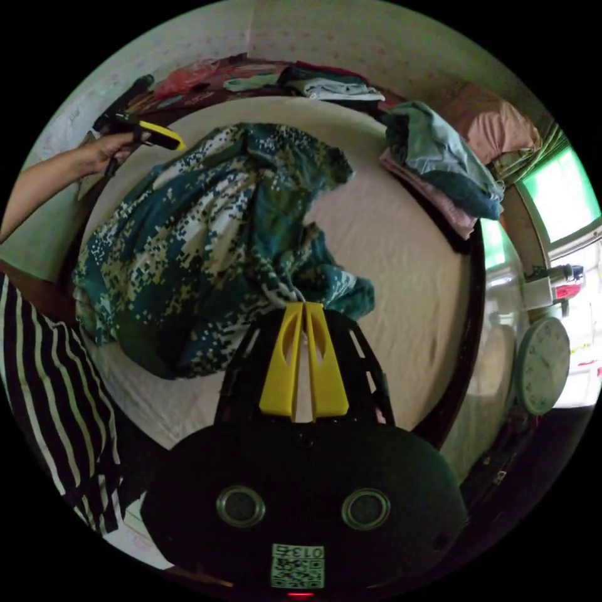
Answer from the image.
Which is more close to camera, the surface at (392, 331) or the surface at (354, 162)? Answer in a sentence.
The surface at (392, 331) and the surface at (354, 162) differ in depth, and the closer of them is the surface at (392, 331).
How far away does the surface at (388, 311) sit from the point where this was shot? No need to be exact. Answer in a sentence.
The distance between the camera and the surface at (388, 311) comes out to 274 millimeters.
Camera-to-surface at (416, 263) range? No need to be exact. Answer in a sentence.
The surface at (416, 263) sits 299 millimeters from the camera.
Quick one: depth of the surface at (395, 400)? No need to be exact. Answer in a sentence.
From the lens, the surface at (395, 400) is about 251 millimeters away.
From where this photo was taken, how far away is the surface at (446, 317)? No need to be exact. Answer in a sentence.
The estimated depth of the surface at (446, 317) from the camera is 294 millimeters.
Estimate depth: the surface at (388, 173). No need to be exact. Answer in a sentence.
Seen from the camera, the surface at (388, 173) lies at a depth of 326 millimeters.
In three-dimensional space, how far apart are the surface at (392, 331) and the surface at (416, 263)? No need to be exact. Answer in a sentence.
The direct distance between the surface at (392, 331) and the surface at (416, 263) works out to 149 millimeters.
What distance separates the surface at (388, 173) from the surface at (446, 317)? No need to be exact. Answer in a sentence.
The surface at (446, 317) lies at a distance from the surface at (388, 173) of about 361 millimeters.
